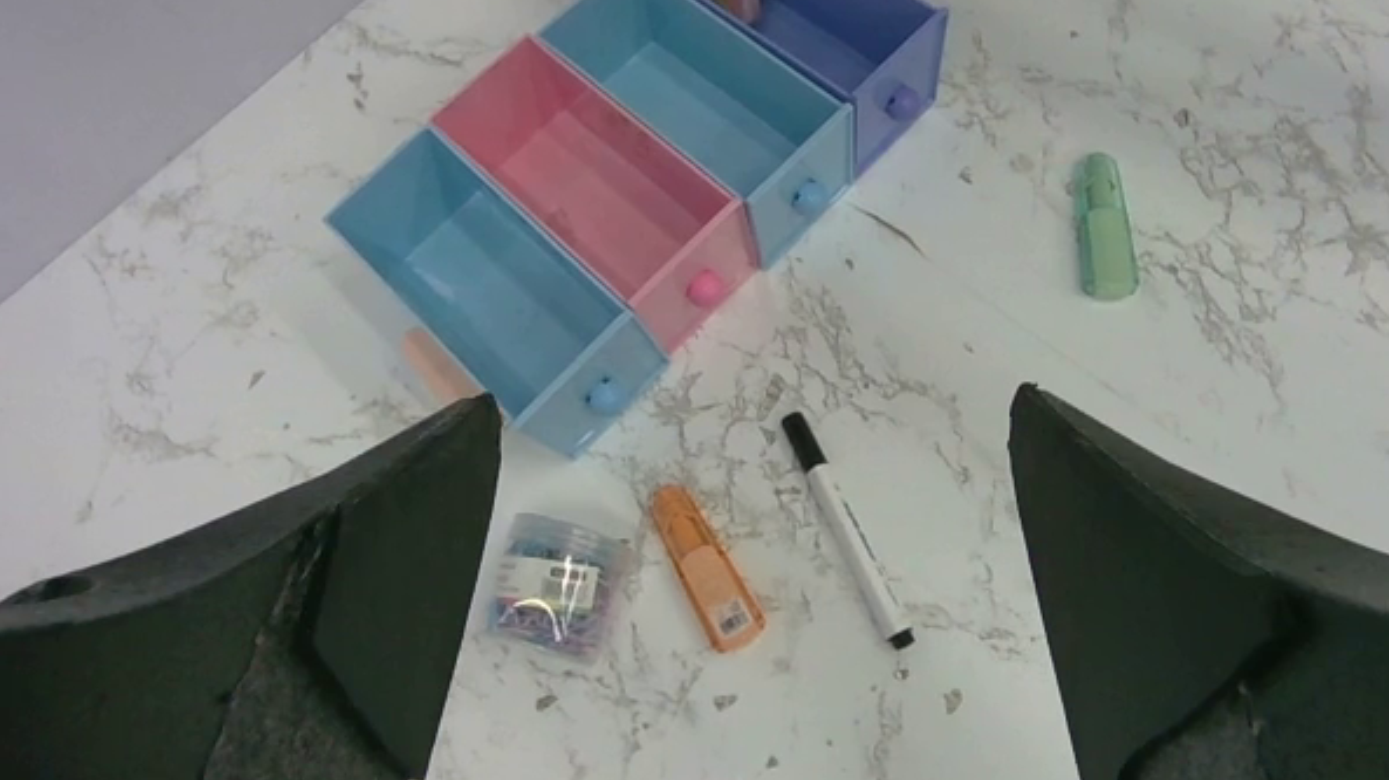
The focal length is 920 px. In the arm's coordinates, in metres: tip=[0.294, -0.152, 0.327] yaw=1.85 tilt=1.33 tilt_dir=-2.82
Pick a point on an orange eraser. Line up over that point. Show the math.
Orange eraser: pixel (710, 565)
Going straight down, the gripper lands at: (856, 625)
Error right in the image ~ -0.066 m
Error up in the image ~ 0.026 m
Image right, in the arm's axes = (cos(yaw), sin(yaw)) = (cos(1.85), sin(1.85)) = (-0.276, 0.961)
Image up, in the arm's axes = (-sin(yaw), cos(yaw)) = (-0.961, -0.276)
Move = error right * image right + error up * image up = -0.066 * (-0.276, 0.961) + 0.026 * (-0.961, -0.276) = (-0.007, -0.071) m
Target = tip + move = (0.294, -0.152) + (-0.007, -0.071) = (0.287, -0.223) m
Distance to move = sqrt((-0.007)**2 + (-0.071)**2) = 0.071 m
Lined up before the move (within 0.02 m)? 0.071 >= 0.02, so no
